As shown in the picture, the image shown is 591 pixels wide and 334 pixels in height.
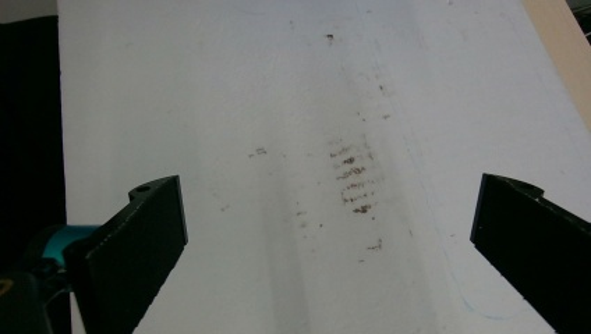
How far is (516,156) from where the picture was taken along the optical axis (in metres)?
0.30

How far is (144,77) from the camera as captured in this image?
279mm

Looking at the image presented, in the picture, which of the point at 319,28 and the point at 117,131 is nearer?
the point at 117,131

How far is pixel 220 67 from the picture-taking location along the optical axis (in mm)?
290

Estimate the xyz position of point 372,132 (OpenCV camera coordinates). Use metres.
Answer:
(0.075, -0.033, 0.288)

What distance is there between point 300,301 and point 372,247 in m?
0.07

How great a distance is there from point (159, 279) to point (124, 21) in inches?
11.83

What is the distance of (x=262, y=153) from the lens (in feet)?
0.89

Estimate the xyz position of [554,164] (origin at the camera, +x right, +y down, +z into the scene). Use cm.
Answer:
(26.0, -0.3, 30.0)

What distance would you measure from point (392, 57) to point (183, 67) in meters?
0.21

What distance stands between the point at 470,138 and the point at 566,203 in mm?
109

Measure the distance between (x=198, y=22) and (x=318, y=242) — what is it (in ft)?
0.80

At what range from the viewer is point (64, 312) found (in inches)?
8.74

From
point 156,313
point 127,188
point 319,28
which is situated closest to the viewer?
point 156,313

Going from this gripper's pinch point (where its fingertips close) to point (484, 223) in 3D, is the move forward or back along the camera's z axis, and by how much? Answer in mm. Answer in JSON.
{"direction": "back", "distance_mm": 20}

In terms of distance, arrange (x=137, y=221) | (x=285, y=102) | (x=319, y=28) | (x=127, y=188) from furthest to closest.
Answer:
(x=319, y=28), (x=285, y=102), (x=127, y=188), (x=137, y=221)

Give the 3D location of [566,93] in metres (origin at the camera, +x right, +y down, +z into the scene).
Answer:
(0.296, -0.080, 0.326)

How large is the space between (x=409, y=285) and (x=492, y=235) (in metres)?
0.19

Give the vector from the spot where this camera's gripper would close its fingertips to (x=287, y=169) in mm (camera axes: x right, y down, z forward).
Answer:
(-15, -7, 157)

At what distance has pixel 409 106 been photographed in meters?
0.30

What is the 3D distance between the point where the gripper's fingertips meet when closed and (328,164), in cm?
16.4

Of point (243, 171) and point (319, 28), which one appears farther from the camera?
point (319, 28)

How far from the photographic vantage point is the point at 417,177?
0.920ft

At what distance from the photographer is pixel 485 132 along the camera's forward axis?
0.30 metres

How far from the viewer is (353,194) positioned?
0.27 meters

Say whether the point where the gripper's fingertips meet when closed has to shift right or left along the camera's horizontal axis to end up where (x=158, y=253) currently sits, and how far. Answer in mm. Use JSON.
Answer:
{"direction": "left", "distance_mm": 46}

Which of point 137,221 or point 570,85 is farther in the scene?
point 570,85
